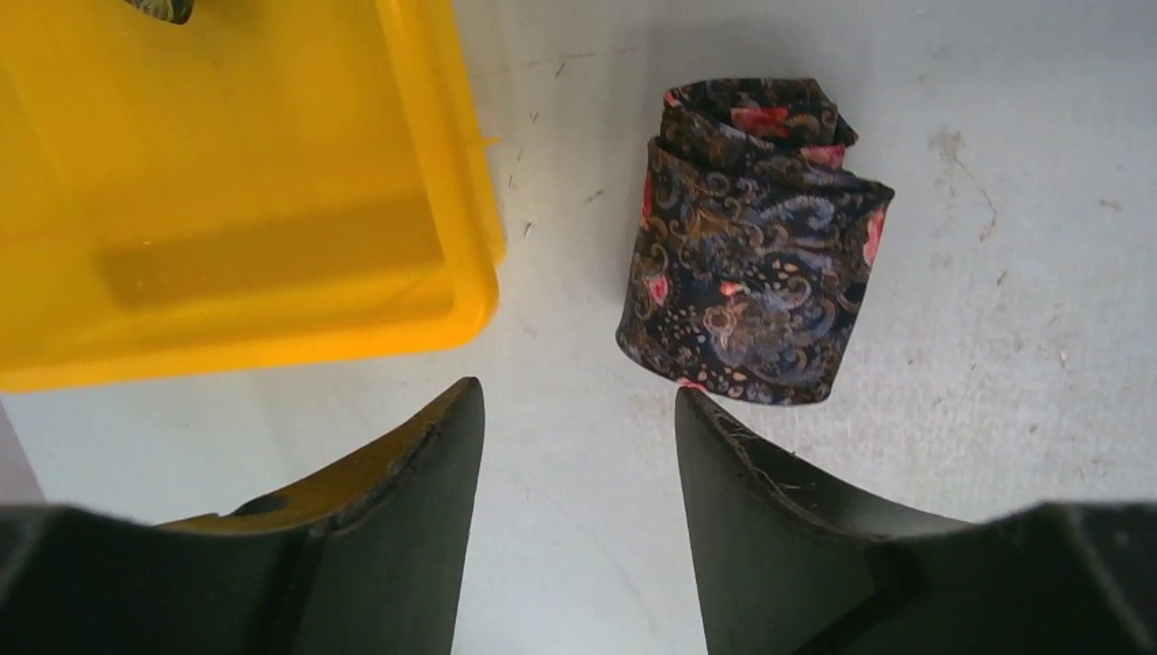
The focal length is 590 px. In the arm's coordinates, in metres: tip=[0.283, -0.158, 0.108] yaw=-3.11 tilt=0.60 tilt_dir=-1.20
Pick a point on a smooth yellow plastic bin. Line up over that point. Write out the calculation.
Smooth yellow plastic bin: pixel (251, 214)
Spot straight below the gripper: (615, 319)
Gap right in the picture ≈ -0.172 m
Gap up in the picture ≈ 0.029 m
Picture right, in the arm's axes = (cos(yaw), sin(yaw)) = (cos(-3.11), sin(-3.11)) = (-1.000, -0.032)
Picture up, in the arm's axes = (-sin(yaw), cos(yaw)) = (0.032, -1.000)
Move = gap right × picture right + gap up × picture up = -0.172 × (-1.000, -0.032) + 0.029 × (0.032, -1.000) = (0.173, -0.023) m
New position = tip + move = (0.283, -0.158) + (0.173, -0.023) = (0.456, -0.181) m
Distance to move = √(0.173² + (-0.023)²) = 0.175 m
Lined up before moving (within 0.02 m)? 0.175 ≥ 0.02, so no
